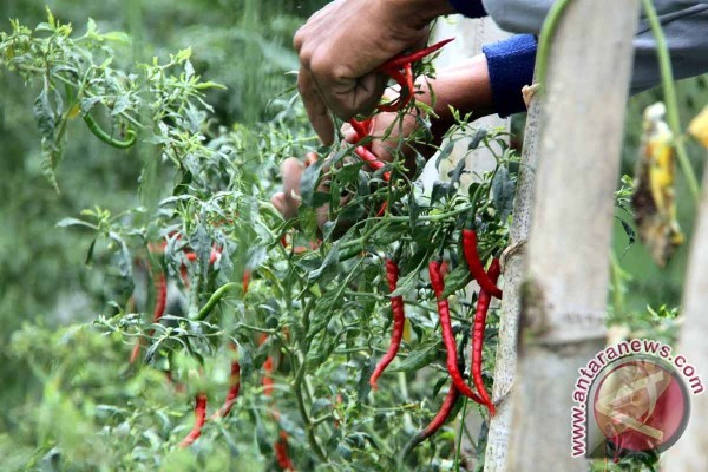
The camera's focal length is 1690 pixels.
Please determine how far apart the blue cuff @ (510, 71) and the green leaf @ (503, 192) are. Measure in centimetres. 19.5 centimeters
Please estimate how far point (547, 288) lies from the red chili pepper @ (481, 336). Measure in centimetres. 51.5 centimeters
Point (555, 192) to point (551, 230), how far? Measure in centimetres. 2.2 centimeters
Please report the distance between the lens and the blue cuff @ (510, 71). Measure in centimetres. 155.1 centimeters
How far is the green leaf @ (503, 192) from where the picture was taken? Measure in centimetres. 139.5 centimeters
